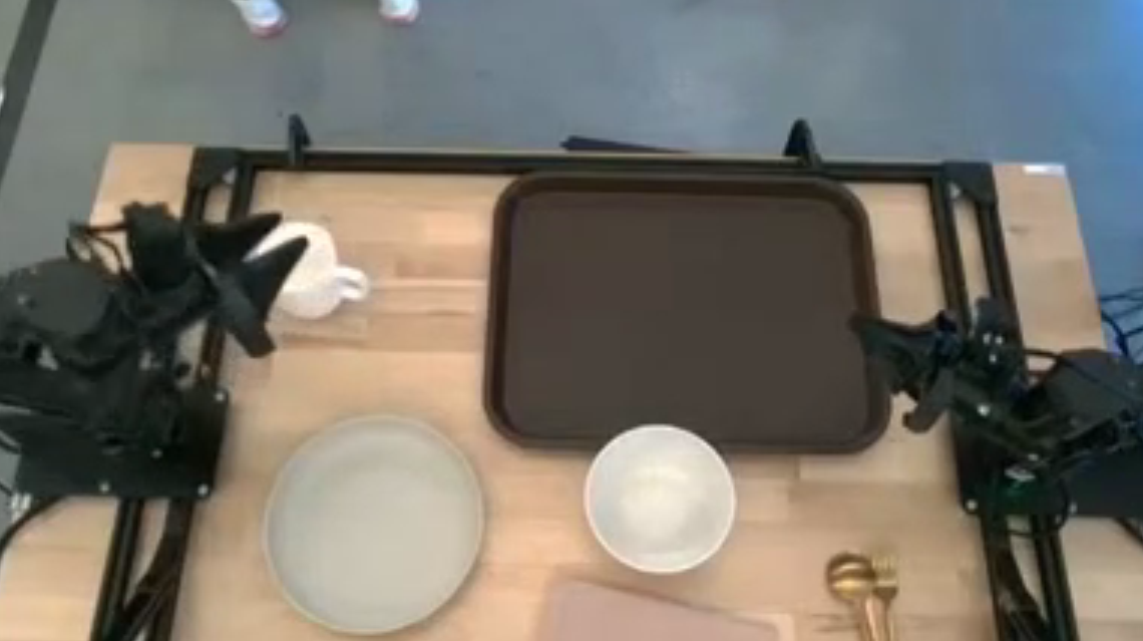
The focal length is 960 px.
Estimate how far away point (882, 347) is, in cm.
87.3
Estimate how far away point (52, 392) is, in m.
0.905
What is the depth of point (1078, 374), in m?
0.779
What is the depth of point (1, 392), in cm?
89.0
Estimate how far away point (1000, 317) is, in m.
0.821
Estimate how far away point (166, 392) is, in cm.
93.5
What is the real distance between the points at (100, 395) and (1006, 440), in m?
0.836
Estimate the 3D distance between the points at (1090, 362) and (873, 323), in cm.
17.9
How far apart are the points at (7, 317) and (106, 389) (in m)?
0.191
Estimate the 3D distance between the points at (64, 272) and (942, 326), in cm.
77.9
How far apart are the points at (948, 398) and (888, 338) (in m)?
0.094
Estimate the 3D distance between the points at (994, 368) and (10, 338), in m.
0.805
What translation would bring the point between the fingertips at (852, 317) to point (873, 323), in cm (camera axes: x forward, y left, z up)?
-1.3, -1.6, -0.6
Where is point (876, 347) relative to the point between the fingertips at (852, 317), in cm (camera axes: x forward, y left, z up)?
-1.6, -1.7, -2.8
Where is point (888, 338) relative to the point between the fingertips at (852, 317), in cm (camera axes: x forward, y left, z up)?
-2.4, -2.6, -1.9
